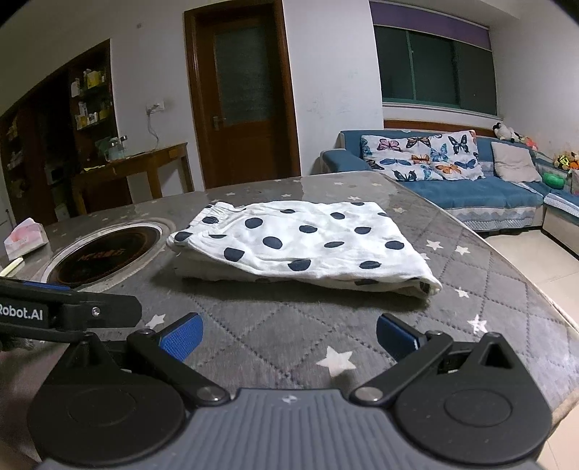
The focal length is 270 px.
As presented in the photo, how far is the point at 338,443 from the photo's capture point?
0.135 ft

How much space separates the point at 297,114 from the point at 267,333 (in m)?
2.205

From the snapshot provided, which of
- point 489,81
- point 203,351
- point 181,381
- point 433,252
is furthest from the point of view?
point 489,81

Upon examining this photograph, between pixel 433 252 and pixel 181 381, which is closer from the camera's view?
pixel 181 381

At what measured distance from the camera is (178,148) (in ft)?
6.308

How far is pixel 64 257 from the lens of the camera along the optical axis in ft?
1.327

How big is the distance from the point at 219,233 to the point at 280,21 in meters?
2.284

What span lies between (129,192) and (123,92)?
1.010 meters

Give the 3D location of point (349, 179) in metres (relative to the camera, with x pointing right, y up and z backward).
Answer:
(0.145, 0.170, -0.620)

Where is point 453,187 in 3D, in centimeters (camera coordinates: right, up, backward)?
(118.4, 45.1, -163.3)

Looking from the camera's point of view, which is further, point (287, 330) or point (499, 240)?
point (499, 240)

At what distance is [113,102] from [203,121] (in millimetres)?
995

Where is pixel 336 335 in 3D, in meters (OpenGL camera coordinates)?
(0.036, -0.064, -0.192)

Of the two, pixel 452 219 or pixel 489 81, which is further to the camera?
pixel 489 81

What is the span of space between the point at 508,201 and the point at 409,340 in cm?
212.8

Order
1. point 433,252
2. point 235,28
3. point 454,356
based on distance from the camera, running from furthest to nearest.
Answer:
point 235,28 → point 433,252 → point 454,356

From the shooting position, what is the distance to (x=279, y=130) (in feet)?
7.583

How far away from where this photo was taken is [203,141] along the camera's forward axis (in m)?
2.138

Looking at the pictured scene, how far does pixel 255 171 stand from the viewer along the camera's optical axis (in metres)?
2.470

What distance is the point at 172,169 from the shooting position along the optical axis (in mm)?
2216

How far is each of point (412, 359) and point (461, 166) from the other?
95.44 inches

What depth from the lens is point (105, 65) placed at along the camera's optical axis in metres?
1.689

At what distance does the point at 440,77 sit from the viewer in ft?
7.657
